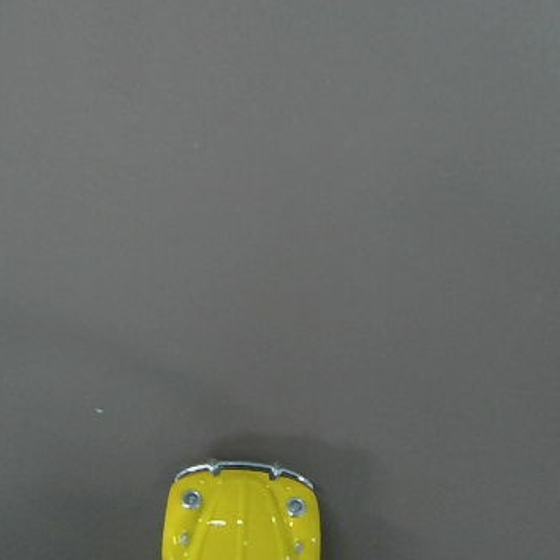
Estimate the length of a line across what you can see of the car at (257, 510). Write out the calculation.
Physical size ≈ 4.7 cm
Endpoints: (166, 510), (318, 510)
Size in the image = 318 - 166 = 152 px
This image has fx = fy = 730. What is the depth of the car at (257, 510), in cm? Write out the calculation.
Depth = focal length × physical size / size in the image = 730 × 4.7 / 152 = 22.6 cm
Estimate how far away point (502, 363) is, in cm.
24.0
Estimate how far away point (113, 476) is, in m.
0.244
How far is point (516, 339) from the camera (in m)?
0.239
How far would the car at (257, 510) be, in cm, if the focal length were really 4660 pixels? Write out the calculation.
Depth = focal length × physical size / size in the image = 4660 × 4.7 / 152 = 144.1 cm
